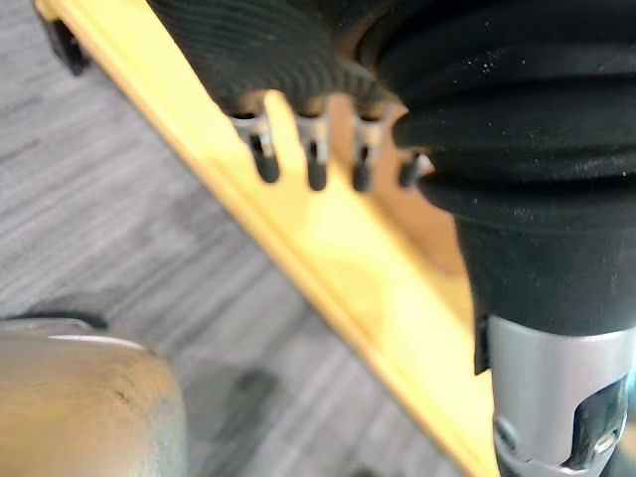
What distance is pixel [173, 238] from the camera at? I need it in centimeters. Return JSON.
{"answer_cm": 46.9}
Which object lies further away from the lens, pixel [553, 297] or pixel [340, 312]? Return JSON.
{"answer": "pixel [340, 312]"}
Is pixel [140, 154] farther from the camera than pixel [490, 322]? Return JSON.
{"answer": true}
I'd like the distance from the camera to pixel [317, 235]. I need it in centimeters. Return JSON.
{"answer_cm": 37.9}
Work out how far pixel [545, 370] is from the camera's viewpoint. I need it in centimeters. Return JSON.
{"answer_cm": 7.5}
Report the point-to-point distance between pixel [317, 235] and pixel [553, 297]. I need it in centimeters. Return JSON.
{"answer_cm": 32.0}
